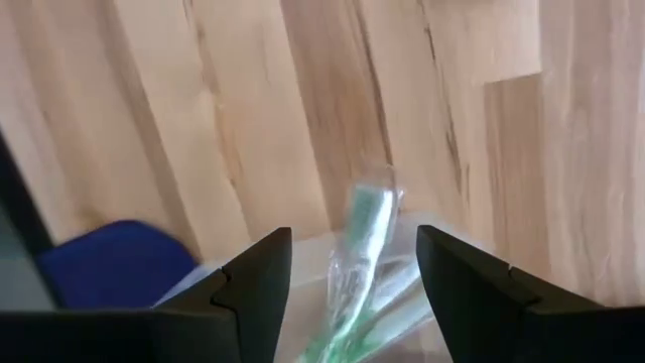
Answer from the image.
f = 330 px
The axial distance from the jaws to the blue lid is 3.2 inches.
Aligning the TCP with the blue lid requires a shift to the left.
